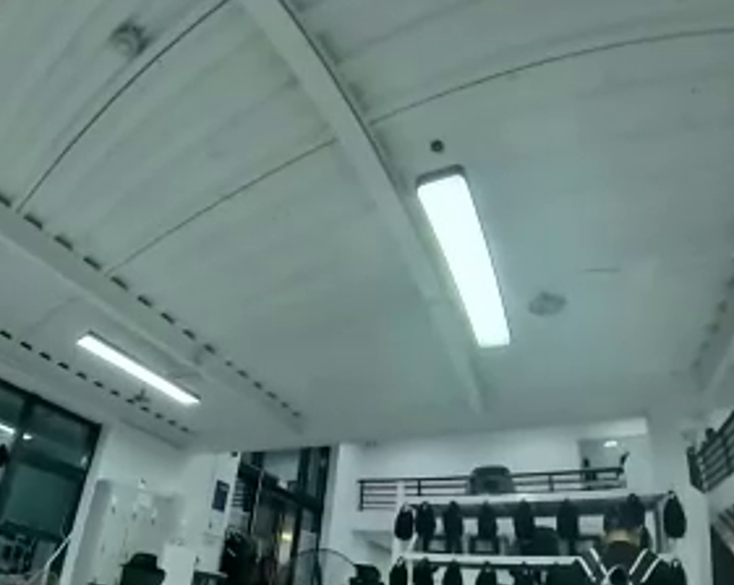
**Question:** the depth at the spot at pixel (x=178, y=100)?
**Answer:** about 1.66 m

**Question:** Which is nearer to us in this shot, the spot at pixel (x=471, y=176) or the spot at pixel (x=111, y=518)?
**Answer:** the spot at pixel (x=471, y=176)

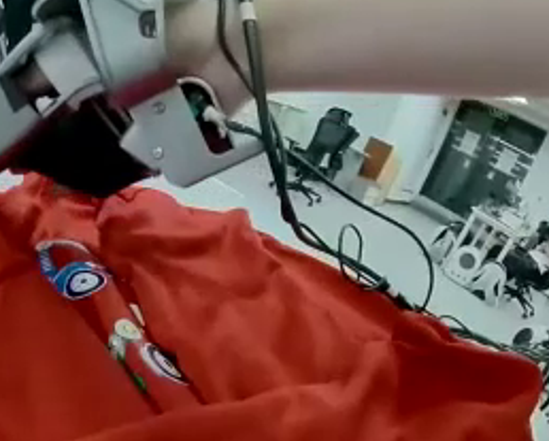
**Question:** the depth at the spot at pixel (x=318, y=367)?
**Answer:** about 0.17 m

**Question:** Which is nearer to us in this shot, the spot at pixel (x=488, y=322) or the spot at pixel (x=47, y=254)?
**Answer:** the spot at pixel (x=47, y=254)

